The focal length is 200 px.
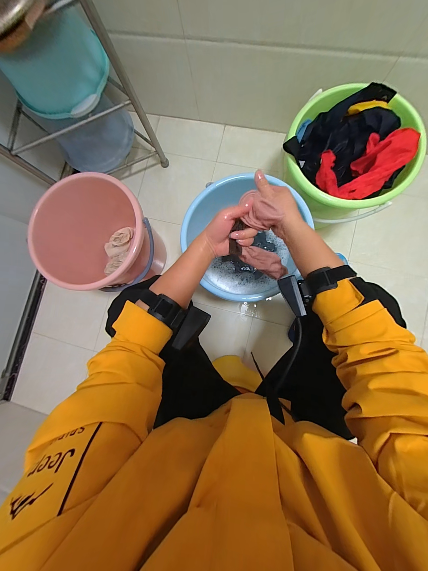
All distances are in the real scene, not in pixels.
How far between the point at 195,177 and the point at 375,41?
0.617 meters

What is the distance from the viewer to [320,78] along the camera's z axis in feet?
1.969

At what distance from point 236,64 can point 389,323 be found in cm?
86.2

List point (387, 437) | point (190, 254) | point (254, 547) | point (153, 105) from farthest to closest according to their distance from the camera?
point (153, 105), point (190, 254), point (387, 437), point (254, 547)

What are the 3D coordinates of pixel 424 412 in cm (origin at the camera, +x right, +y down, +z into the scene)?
(18.2, 11.0, 16.9)

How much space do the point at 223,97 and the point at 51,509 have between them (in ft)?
3.488

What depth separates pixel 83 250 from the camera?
712mm

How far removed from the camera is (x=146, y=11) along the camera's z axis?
53.2 centimetres

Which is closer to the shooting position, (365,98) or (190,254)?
(190,254)

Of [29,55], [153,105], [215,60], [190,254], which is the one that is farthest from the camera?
[153,105]

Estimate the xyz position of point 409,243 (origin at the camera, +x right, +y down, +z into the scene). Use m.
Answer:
(0.730, -0.158, 0.730)

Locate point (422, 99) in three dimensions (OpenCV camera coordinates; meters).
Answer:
(0.590, -0.525, 0.554)

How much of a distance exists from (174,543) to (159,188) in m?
0.975

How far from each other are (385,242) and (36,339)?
1524mm

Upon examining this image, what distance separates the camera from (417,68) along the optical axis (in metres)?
0.511

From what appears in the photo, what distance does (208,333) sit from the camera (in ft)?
2.476

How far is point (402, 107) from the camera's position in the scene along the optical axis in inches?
19.04

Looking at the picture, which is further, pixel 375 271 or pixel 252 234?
pixel 375 271

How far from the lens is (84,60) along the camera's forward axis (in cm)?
51.9

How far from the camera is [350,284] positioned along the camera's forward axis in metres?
0.273

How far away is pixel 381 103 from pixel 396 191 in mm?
234

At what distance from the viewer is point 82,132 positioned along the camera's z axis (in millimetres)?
676

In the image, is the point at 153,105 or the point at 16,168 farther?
the point at 153,105
